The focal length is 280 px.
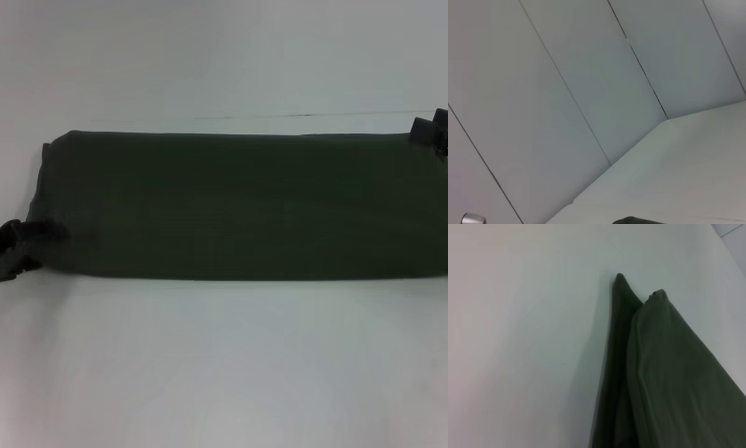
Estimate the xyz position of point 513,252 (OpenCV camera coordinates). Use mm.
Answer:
(-56, -60, 200)

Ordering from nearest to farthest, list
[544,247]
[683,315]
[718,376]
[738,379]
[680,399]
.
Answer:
[544,247], [680,399], [718,376], [683,315], [738,379]

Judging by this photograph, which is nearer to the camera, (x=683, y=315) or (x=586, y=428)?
(x=586, y=428)

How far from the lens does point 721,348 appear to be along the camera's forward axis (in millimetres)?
483

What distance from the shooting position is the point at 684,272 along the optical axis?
19.22 inches

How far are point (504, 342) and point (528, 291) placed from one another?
0.046 m

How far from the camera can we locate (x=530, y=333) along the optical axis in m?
0.185

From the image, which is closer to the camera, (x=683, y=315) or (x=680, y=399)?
(x=680, y=399)

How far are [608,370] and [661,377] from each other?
0.184 feet

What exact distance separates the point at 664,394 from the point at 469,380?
165 mm

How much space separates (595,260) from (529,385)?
0.158 metres

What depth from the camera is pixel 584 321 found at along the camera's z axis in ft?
0.760

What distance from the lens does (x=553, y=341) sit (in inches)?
7.76

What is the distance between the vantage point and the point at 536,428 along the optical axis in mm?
163

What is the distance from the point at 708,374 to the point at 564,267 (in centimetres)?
20.4

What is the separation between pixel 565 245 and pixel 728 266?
2.367ft

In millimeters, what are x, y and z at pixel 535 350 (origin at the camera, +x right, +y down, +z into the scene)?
(-38, 8, 182)

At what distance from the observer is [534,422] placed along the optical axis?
6.43 inches

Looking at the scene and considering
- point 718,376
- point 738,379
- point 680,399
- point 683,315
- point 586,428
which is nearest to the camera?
point 586,428

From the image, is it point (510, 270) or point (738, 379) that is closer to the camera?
point (510, 270)

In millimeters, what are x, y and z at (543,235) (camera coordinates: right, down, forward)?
(-41, -84, 233)

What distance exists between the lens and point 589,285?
256 millimetres

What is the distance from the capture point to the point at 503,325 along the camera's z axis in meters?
0.171
